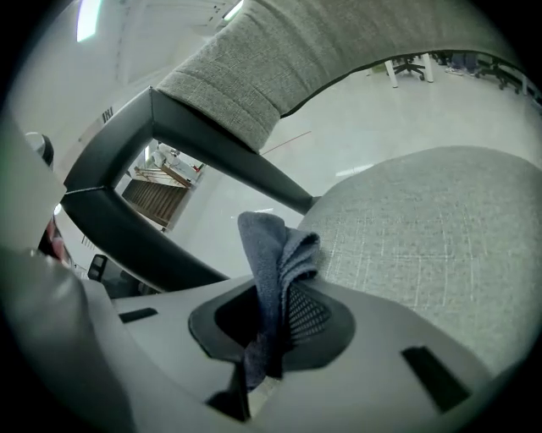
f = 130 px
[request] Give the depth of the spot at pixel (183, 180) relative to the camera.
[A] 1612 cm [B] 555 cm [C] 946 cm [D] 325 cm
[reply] [D] 325 cm
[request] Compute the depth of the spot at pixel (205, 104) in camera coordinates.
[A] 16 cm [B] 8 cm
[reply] [B] 8 cm
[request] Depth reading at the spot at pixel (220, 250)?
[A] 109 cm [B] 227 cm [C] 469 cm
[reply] [A] 109 cm
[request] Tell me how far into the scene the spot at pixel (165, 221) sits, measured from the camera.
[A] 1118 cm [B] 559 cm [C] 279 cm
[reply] [C] 279 cm
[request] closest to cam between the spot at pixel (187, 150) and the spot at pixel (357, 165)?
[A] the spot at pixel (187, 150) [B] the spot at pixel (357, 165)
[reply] [A] the spot at pixel (187, 150)
